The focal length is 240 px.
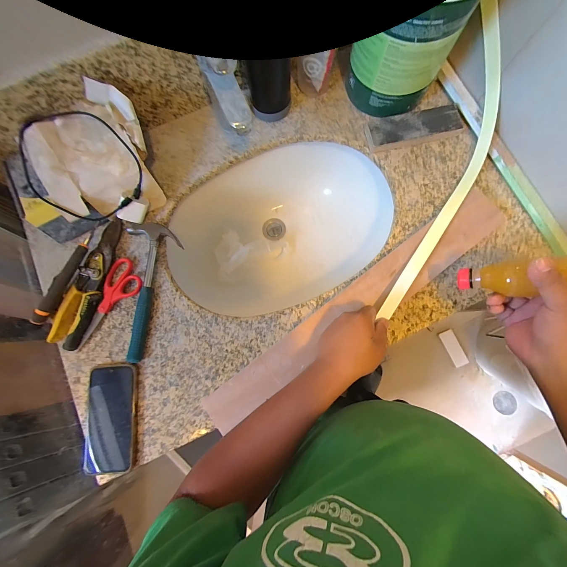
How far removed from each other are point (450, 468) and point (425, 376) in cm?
124.0

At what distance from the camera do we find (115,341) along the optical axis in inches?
17.52

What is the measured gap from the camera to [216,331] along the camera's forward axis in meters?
0.440

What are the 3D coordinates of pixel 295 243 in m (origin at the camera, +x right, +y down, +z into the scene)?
(0.032, -0.109, 0.670)

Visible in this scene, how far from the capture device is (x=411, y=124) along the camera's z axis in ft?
1.544

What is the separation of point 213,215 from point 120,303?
11.09 inches

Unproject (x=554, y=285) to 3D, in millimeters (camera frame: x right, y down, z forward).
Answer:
(301, 3, 272)

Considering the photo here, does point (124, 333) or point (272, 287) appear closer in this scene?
point (124, 333)

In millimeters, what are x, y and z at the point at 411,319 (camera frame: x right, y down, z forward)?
(226, 63, 432)

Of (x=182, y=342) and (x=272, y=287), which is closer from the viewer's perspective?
(x=182, y=342)

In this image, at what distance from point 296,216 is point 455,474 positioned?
0.583m

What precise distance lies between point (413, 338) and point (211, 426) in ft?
3.928

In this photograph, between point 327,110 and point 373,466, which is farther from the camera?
point 327,110

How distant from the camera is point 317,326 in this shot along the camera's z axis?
0.419 meters

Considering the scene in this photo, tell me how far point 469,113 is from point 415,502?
631 millimetres

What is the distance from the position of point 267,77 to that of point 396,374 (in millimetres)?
1336

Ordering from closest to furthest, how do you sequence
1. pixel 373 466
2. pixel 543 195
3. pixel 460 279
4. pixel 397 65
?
1. pixel 373 466
2. pixel 460 279
3. pixel 397 65
4. pixel 543 195

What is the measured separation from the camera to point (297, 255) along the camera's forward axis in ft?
2.110

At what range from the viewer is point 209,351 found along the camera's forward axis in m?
0.435

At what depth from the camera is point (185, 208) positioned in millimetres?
548

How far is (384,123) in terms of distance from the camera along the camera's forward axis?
1.555 ft

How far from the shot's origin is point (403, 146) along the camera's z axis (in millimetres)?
488

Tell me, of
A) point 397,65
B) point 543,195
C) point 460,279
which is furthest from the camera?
point 543,195
